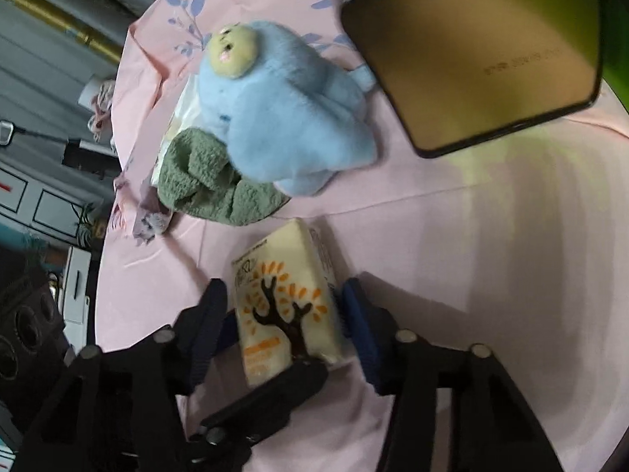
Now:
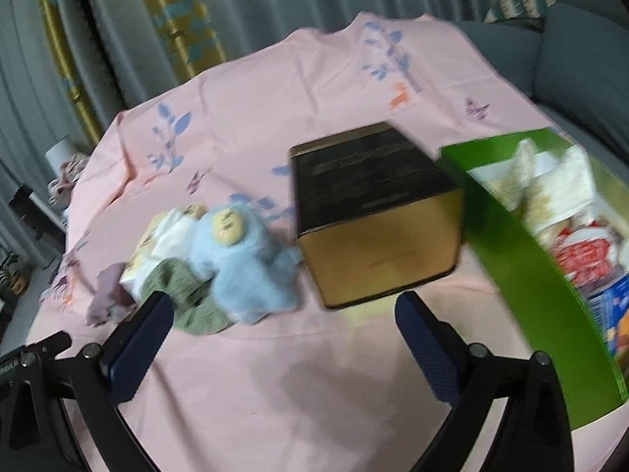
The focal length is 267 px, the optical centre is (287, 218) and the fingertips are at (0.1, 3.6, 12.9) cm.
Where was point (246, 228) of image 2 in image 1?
[261, 45]
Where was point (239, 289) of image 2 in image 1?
[271, 141]
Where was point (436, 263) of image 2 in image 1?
[573, 82]
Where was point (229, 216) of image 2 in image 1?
[230, 32]
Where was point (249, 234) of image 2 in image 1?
[270, 52]
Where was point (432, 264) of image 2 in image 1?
[567, 83]
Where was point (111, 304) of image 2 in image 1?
[144, 214]
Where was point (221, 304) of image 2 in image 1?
[246, 171]
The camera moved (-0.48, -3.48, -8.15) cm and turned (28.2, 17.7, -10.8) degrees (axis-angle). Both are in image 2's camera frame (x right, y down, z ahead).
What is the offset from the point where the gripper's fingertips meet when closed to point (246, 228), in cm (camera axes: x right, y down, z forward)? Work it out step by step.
Match in image 1: (261, 45)
Lens distortion: too large to triangulate
Estimated depth ≈ 20.3 cm
Right of the camera = (x − centre x) × depth ÷ focal length = (246 − 287) × 20.3 ÷ 267 = -3.1 cm
Down from the camera = (y − centre y) × depth ÷ focal length = (228 − 218) × 20.3 ÷ 267 = 0.8 cm
From the fingertips = (right, down, depth) − fingertips = (-3.1, 0.8, 20.3) − (0.1, 3.6, 12.9) = (-3.2, -2.8, 7.4) cm
Between the fingers? no
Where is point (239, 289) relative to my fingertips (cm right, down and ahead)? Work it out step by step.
Match in image 1: (271, 141)
Lens distortion: small
With the camera's turn undone = (271, 141) rotated by (-28.2, -17.7, 10.8) degrees = (187, 265)
Shift in x = 187 − 239 = -52 px
Pixels from centre = 187 − 287 = -100 px
Depth = (focal length × move right − pixels from centre × move ahead) ÷ shift = (267 × (-0.48) − (-100) × (-8.15)) ÷ (-52) = (-128.16 − 815) ÷ (-52) = -943.16 ÷ (-52) = 18.1 cm
Right of the camera ≈ -3.4 cm
Down from the camera ≈ 5.0 cm
From the fingertips = (right, down, depth) − fingertips = (-3.4, 5.0, 18.1) − (0.1, 3.6, 12.9) = (-3.5, 1.4, 5.2) cm
Between the fingers? no
